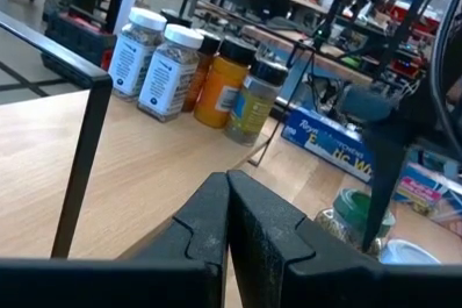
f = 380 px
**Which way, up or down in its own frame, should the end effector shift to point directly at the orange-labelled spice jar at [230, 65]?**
Move the gripper down.

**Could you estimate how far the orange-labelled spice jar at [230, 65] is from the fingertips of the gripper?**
The gap is 0.350 metres.

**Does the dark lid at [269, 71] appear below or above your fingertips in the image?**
The dark lid at [269, 71] appears above the fingertips in the image.

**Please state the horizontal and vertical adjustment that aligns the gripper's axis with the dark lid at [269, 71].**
You'd move 0.083 metres to the right and 0.040 metres down.

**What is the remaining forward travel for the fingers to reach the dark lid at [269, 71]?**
Around 0.335 metres forward.

